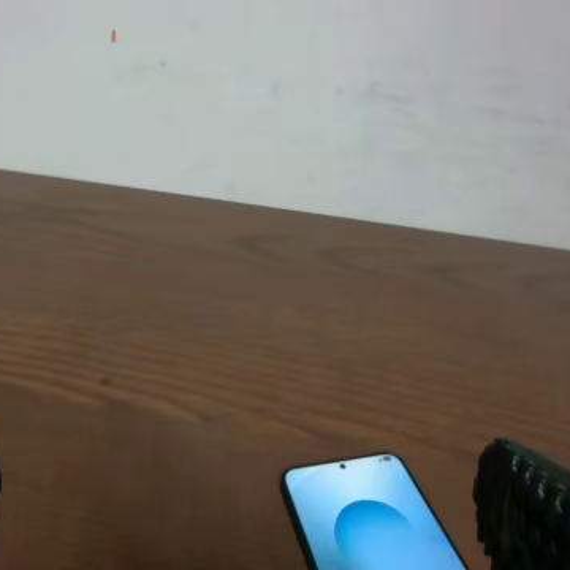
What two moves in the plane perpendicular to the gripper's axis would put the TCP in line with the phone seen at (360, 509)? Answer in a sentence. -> To center the phone seen at (360, 509) on the tool axis, the gripper moves 6.6 cm to the right and 15.1 cm down.
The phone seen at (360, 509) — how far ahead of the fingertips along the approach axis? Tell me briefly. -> Approximately 11.9 cm.
